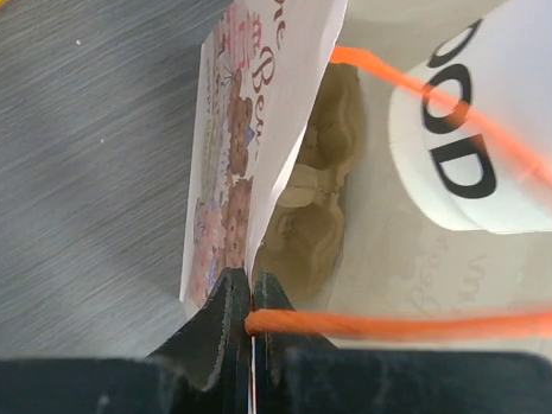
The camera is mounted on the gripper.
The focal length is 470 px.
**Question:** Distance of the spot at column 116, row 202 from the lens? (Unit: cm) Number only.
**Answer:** 36.1

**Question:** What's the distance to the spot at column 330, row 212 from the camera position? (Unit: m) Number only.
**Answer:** 0.360

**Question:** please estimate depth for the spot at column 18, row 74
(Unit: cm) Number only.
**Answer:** 33.0

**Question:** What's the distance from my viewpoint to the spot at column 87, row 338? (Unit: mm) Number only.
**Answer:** 365

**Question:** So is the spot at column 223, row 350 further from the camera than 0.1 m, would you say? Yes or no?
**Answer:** No

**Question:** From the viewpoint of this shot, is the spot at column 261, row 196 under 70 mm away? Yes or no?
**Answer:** No

